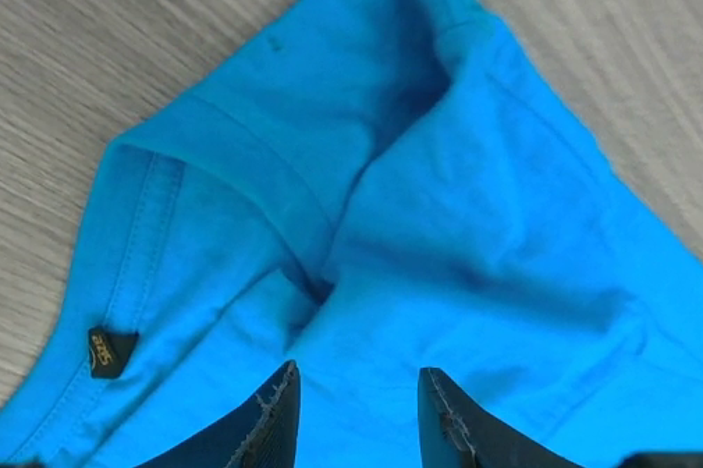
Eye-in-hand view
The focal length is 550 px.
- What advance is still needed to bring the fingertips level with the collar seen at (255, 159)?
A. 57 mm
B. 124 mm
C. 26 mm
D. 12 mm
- A
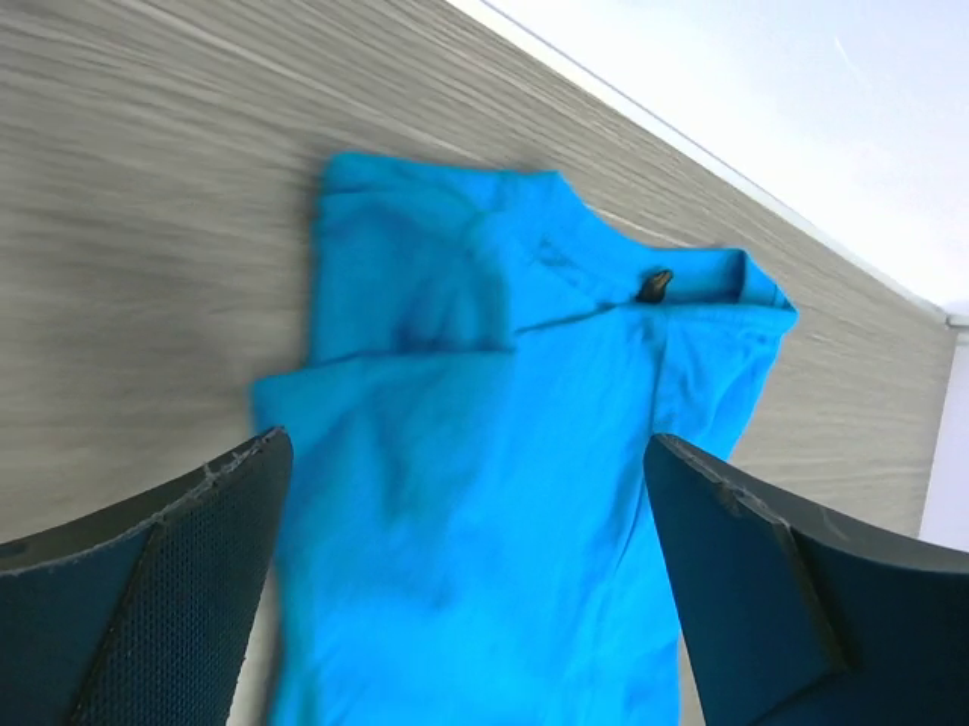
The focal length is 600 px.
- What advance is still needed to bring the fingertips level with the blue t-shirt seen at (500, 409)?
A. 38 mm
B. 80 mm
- A
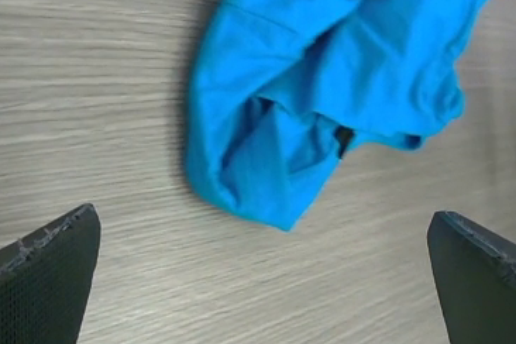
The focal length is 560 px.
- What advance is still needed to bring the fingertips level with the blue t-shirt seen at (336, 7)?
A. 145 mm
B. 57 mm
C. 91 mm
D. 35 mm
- A
